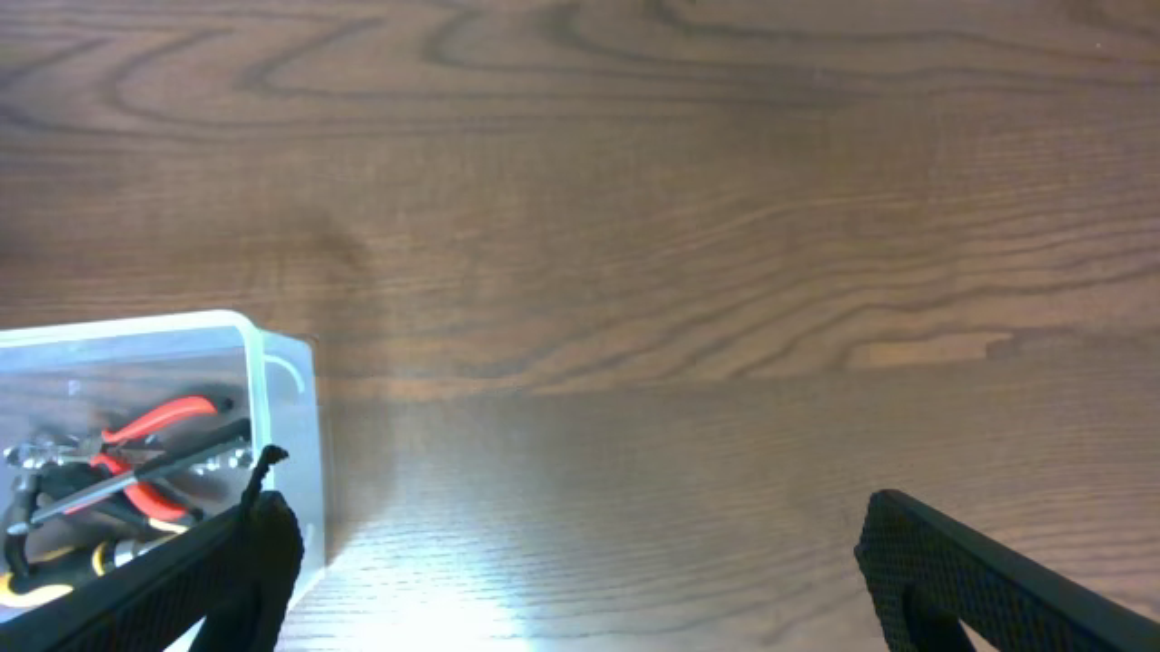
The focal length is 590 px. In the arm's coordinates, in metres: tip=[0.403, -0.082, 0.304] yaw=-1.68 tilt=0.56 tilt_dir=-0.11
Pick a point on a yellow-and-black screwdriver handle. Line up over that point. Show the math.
Yellow-and-black screwdriver handle: at (66, 567)
Going straight down, the gripper lands at: (576, 435)
Offset right in the picture ≈ -0.320 m
Offset up in the picture ≈ -0.083 m
Picture right, in the arm's axes = (cos(yaw), sin(yaw)) = (cos(-1.68), sin(-1.68)) = (-0.109, -0.994)
Picture up, in the arm's axes = (-sin(yaw), cos(yaw)) = (0.994, -0.109)
Move = offset right * picture right + offset up * picture up = -0.320 * (-0.109, -0.994) + (-0.083) * (0.994, -0.109) = (-0.048, 0.327) m
Goal = tip + move = (0.403, -0.082) + (-0.048, 0.327) = (0.355, 0.245) m
Distance to move = sqrt((-0.048)^2 + 0.327^2) = 0.331 m
Lined up before the move (within 0.02 m)? 0.331 >= 0.02, so no
